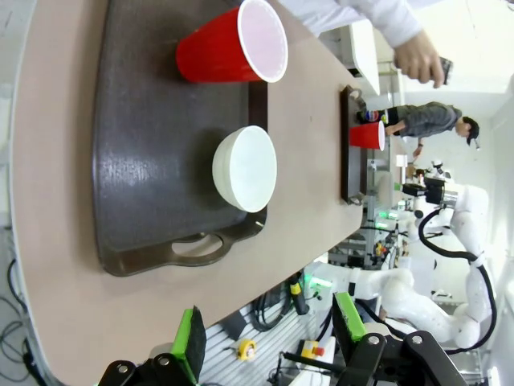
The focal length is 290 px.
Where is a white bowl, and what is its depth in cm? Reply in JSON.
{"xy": [245, 157], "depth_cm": 35.9}
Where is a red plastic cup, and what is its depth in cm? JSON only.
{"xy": [242, 46], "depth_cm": 24.6}
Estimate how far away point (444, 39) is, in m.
3.108
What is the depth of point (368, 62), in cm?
133.8
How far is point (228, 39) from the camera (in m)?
0.251
